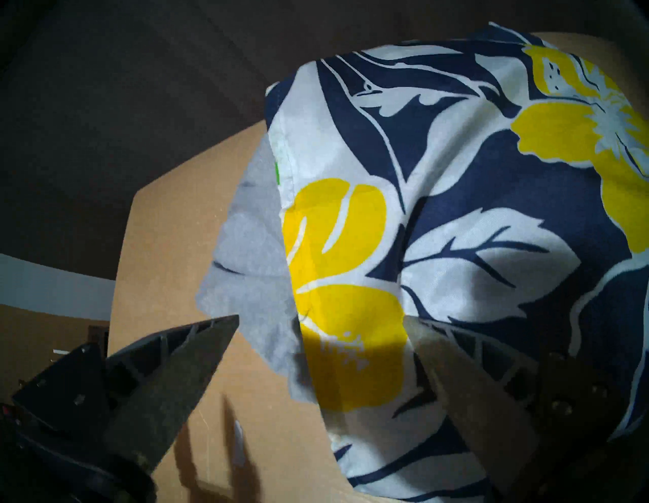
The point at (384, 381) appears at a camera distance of 10.8 cm.
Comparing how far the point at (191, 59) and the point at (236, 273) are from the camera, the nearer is the point at (236, 273).
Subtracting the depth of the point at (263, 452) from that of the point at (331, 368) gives -7.9 cm.
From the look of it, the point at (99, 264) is 150.0 cm from the camera.
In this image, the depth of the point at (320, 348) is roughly 11.5 cm.
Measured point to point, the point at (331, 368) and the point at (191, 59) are 94.5 cm apart.
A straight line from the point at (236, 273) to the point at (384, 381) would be 13.5 cm long.
